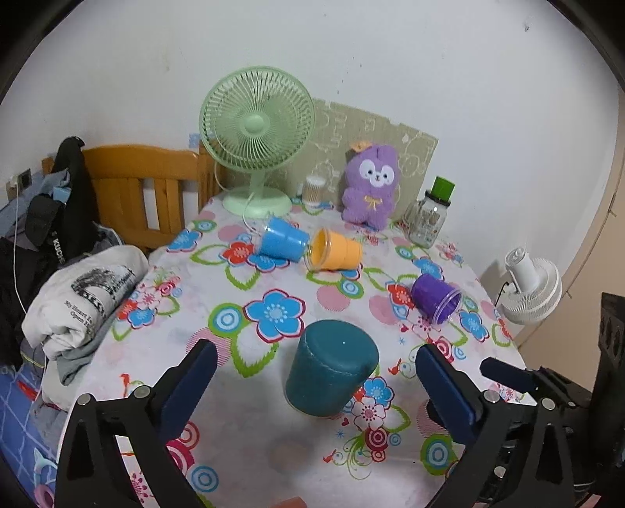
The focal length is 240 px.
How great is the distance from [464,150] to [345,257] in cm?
54.8

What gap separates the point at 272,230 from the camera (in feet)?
1.255

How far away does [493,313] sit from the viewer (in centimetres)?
43.5

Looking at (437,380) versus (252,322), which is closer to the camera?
(437,380)

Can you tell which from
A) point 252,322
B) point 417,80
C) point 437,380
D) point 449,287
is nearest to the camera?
point 437,380

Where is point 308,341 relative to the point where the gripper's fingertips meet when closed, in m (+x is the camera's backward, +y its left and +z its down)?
(-0.044, 0.004, 0.016)

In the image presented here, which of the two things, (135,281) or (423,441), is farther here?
(135,281)

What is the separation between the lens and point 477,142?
20.63 inches

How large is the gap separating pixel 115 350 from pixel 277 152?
0.424m

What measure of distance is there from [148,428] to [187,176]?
69.5 cm

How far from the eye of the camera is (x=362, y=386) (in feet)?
0.862

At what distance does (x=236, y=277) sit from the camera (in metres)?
0.365

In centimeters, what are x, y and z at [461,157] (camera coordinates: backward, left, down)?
(-56.4, -44.3, -34.9)

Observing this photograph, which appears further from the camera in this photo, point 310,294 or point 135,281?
point 135,281

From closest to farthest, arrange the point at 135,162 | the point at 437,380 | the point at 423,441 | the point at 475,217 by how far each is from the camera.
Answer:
the point at 437,380
the point at 423,441
the point at 135,162
the point at 475,217

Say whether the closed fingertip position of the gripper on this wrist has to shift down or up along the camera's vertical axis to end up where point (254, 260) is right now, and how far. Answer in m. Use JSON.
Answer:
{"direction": "up", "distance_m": 0.056}

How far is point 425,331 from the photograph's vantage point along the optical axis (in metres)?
0.355

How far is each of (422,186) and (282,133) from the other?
45.6 cm

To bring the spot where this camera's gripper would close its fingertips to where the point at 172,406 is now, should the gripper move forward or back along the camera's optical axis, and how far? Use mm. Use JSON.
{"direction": "back", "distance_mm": 65}

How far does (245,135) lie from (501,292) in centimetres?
92.7

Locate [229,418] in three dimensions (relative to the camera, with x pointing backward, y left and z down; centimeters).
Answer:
(-20.1, 8.6, 14.8)

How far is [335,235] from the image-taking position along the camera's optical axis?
393 mm

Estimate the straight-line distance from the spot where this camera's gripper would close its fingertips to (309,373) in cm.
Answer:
6.0

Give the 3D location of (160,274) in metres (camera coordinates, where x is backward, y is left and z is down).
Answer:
(-0.328, 0.245, 0.002)

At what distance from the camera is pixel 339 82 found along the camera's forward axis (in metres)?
0.465

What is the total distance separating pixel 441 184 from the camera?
1.630 feet

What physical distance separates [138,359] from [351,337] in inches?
9.68
